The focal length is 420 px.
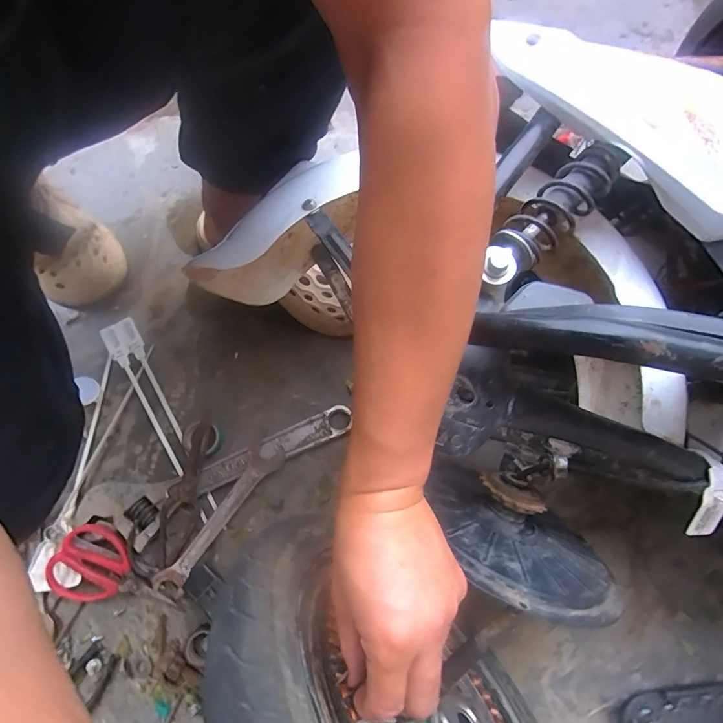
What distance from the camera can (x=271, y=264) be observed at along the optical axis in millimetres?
451

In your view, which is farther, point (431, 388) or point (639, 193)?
point (639, 193)

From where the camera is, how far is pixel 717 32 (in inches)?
17.41

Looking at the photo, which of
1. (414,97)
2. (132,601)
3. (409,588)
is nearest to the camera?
(414,97)

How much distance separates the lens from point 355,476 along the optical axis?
26.0 centimetres

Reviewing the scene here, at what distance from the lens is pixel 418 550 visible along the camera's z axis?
0.252m

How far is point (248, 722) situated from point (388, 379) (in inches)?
7.63

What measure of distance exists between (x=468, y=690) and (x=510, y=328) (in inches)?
13.59

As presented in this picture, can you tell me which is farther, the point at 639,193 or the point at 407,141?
the point at 639,193

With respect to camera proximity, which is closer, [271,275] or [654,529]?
[271,275]

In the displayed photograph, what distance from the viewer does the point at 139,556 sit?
51.1 centimetres

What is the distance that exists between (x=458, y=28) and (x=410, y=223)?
75mm

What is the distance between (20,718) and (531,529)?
38.4 cm

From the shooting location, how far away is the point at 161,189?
655 millimetres

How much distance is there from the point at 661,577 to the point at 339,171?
582 mm

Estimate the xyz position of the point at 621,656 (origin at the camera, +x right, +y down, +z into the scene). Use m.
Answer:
(0.298, 0.337, 0.486)

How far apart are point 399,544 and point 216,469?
13.77 inches

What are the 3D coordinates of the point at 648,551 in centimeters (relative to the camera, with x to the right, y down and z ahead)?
(35.2, 23.2, 52.0)

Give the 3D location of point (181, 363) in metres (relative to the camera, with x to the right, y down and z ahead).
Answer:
(-0.250, 0.003, 0.589)

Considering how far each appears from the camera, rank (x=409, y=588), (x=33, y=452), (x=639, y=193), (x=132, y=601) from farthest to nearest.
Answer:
1. (x=132, y=601)
2. (x=639, y=193)
3. (x=33, y=452)
4. (x=409, y=588)

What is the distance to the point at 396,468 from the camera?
0.832ft

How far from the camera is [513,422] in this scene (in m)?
0.302

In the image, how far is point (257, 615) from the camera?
26.8 cm
